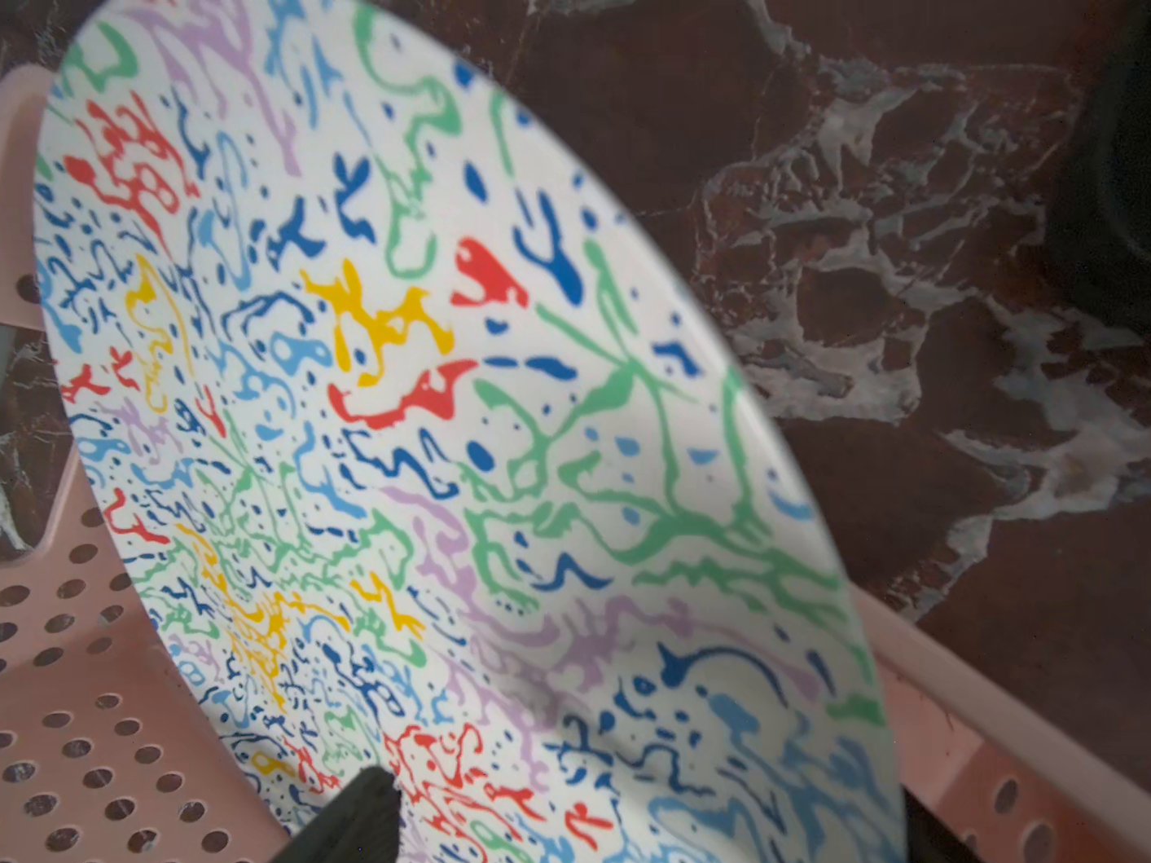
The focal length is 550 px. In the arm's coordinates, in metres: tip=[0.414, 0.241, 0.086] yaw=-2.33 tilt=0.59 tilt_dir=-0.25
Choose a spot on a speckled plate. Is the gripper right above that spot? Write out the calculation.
Speckled plate: at (477, 548)
Going straight down, the gripper lands at: (624, 790)
Gap right in the picture ≈ -0.024 m
Gap up in the picture ≈ 0.040 m
Picture right, in the arm's axes = (cos(yaw), sin(yaw)) = (cos(-2.33), sin(-2.33)) = (-0.688, -0.725)
Picture up, in the arm's axes = (-sin(yaw), cos(yaw)) = (0.725, -0.688)
Move = gap right × picture right + gap up × picture up = -0.024 × (-0.688, -0.725) + 0.040 × (0.725, -0.688) = (0.046, -0.010) m
Goal = tip + move = (0.414, 0.241) + (0.046, -0.010) = (0.460, 0.231) m
Length of the move = √(0.046² + (-0.010)²) = 0.047 m
Lined up (within 0.02 m)? 0.047 ≥ 0.02, so no
